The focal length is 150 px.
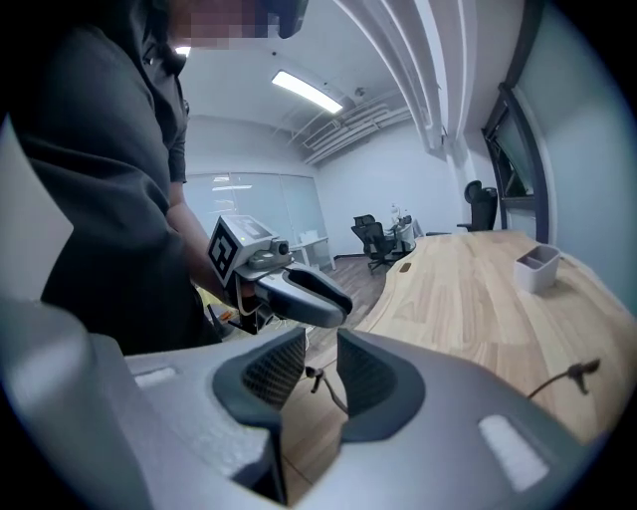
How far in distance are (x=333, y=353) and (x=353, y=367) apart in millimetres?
230

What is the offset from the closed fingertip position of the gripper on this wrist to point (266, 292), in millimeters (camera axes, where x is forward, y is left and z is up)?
(49, 51, 12)

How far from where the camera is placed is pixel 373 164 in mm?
3014

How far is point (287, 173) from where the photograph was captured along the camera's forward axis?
3334 millimetres

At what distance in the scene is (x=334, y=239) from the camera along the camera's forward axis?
13.832 ft

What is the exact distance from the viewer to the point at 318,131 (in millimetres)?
2797

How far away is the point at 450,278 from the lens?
0.395 metres

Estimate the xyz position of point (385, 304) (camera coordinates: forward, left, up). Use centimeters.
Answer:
(38.7, -18.5, -13.9)

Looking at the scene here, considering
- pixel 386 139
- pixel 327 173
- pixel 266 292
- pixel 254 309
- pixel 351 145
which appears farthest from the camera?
pixel 327 173

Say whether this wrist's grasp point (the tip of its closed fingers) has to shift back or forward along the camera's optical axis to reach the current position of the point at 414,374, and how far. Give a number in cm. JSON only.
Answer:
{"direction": "back", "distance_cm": 6.2}

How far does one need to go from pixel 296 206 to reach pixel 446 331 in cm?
370.8

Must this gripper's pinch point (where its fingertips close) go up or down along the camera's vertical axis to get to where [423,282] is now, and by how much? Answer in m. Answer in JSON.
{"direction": "down", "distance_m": 0.039}

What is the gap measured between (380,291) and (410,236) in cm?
138.8

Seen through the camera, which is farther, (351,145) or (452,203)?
(351,145)

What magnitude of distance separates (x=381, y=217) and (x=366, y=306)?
224.7cm

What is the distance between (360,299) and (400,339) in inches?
71.48

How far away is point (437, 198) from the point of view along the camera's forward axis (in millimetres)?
2382

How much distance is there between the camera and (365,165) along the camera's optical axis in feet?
10.277

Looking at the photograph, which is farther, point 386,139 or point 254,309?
point 386,139

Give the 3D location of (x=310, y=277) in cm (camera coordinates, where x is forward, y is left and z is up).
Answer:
(20.9, 1.3, -3.2)

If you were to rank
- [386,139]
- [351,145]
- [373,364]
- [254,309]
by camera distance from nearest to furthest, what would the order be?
[373,364], [254,309], [386,139], [351,145]

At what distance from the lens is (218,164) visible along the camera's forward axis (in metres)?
2.203

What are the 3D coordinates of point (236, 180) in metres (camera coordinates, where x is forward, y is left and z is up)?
(2.521, 1.612, 1.435)

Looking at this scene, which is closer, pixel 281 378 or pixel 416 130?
pixel 281 378

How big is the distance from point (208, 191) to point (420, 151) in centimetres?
409.8

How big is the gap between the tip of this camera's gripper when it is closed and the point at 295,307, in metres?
0.045

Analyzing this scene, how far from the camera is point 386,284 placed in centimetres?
50.3
